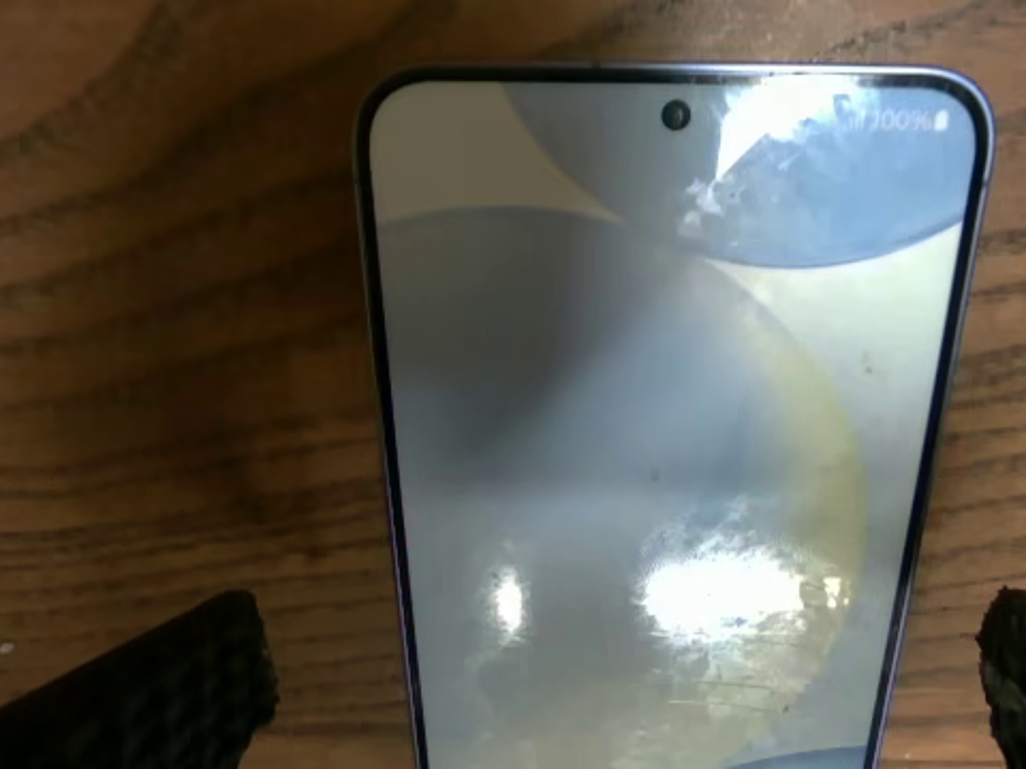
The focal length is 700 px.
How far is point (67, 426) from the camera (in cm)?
10.0
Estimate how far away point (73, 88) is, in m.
0.085
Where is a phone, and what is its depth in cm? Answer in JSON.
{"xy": [670, 238], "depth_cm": 8.5}
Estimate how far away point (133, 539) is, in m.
0.106
